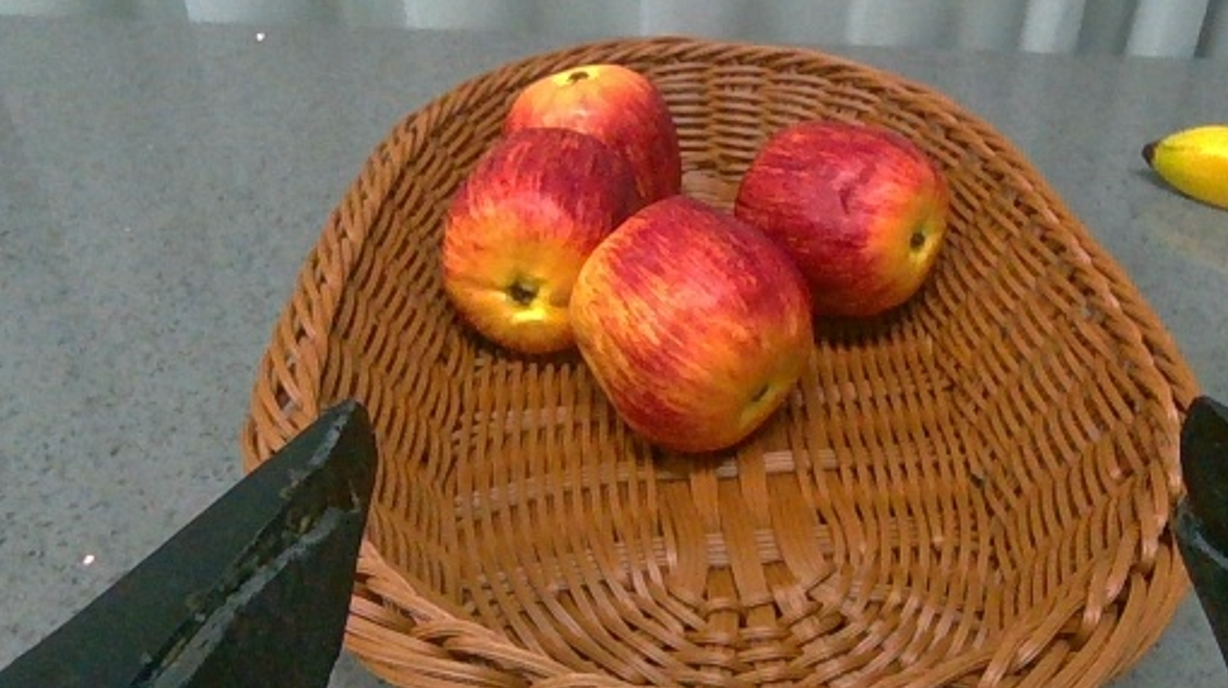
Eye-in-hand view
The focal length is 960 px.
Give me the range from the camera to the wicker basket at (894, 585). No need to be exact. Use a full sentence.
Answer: The z-distance from the camera to the wicker basket at (894, 585) is 25cm.
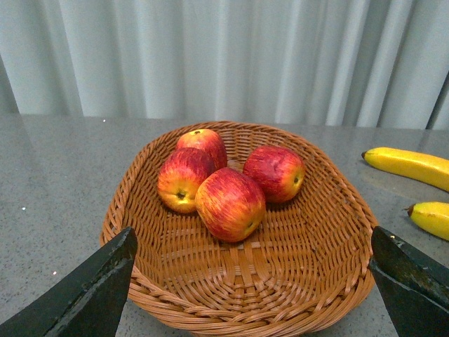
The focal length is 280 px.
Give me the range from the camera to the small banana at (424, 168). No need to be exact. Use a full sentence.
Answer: The z-distance from the camera to the small banana at (424, 168) is 42cm.
